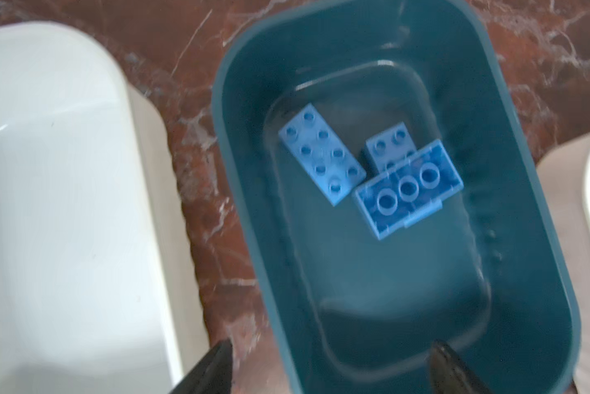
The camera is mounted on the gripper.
To end up at the white container near (72, 334), should the blue brick near (310, 140) be nudged left or right?
A: left
B: right
Answer: A
What is the camera-frame offset (left/right, up/down, forward/back) of the white container near (72, 334) relative to the teal tub near (384, 54)?
A: right 9 in, up 8 in and back 1 in
B: left 9 in, up 8 in and back 1 in
C: right 9 in, down 8 in and back 1 in
D: left 9 in, down 8 in and back 1 in
Answer: D
is the blue brick near (310, 140) down or up from the teal tub near (384, 54) in the frame
A: down
B: up
Answer: A
